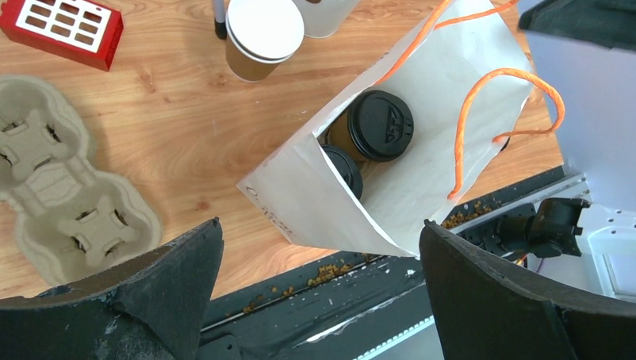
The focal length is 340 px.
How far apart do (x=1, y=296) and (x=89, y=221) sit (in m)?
0.111

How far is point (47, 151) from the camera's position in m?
0.351

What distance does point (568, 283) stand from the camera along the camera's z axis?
2.289 ft

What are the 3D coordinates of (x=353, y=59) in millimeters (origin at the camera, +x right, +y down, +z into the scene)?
(58, -197, 561)

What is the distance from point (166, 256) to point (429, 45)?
33.8cm

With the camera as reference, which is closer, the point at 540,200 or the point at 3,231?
the point at 3,231

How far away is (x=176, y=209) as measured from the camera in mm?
422

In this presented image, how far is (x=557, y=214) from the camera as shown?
0.516 m

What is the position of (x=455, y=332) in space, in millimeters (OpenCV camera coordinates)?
(44, 49, 107)

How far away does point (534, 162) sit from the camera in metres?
0.709

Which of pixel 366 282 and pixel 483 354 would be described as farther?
pixel 366 282

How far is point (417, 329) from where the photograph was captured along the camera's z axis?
1.742 feet

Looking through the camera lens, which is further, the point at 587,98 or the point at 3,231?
the point at 587,98

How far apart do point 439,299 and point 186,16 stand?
483 mm

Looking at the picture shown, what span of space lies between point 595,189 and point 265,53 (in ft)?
2.616

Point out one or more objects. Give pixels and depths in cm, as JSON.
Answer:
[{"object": "pulp cup carrier", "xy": [53, 192], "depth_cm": 31.4}]

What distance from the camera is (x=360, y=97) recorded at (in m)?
0.415

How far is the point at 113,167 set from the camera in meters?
0.402
